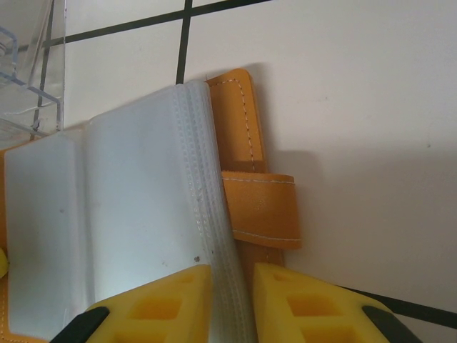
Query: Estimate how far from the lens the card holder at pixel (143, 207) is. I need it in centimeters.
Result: ~10.2 centimeters
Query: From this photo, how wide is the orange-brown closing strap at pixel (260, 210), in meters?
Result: ~0.021 meters
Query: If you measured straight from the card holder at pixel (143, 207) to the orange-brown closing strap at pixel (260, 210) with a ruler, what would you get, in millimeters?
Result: ~44 millimeters
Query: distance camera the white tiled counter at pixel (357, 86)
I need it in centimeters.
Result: ~8.7 centimeters
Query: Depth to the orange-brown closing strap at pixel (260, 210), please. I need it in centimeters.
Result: ~8.4 centimeters
